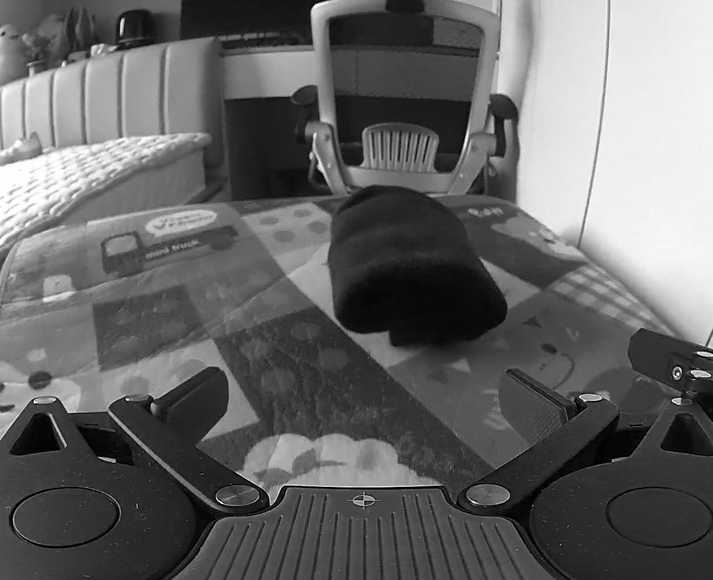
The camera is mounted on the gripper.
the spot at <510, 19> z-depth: 100.3 centimetres
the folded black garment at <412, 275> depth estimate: 28.0 centimetres
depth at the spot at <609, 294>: 36.6 centimetres
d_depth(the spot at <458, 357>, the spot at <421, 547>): 25.3 centimetres
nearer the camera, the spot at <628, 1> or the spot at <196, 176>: The spot at <628, 1>
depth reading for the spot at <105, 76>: 117.3 centimetres
